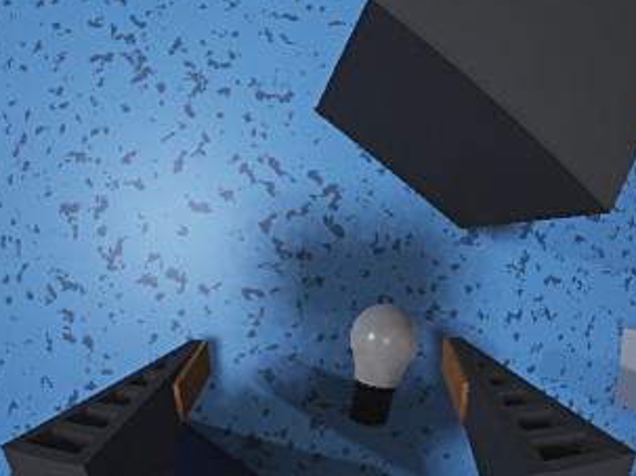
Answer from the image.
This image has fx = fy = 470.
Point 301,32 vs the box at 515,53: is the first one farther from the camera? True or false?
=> True.
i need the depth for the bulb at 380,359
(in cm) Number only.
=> 14.0
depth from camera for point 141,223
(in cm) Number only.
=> 15.2
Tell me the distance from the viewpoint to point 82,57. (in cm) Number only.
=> 14.9
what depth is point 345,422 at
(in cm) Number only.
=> 15.9
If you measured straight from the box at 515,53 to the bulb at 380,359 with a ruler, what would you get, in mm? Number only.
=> 96
